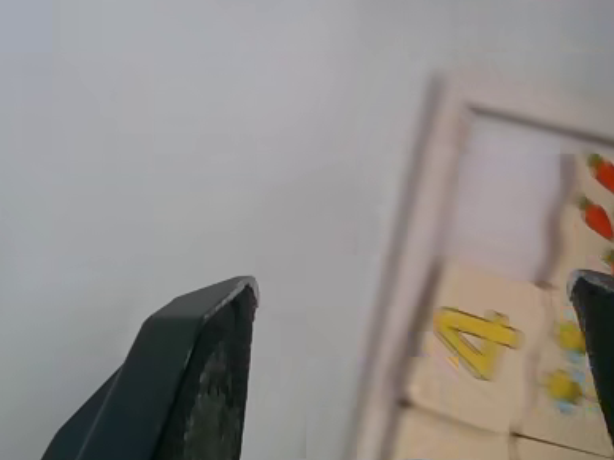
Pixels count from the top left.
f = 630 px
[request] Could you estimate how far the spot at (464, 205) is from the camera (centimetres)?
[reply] About 15.5 cm
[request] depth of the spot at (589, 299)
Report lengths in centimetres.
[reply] About 9.0 cm
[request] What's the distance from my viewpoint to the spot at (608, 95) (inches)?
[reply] About 6.2 in
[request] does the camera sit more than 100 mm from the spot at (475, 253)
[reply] Yes
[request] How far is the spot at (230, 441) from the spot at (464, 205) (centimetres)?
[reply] About 9.4 cm
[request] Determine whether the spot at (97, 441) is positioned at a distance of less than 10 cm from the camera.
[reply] Yes
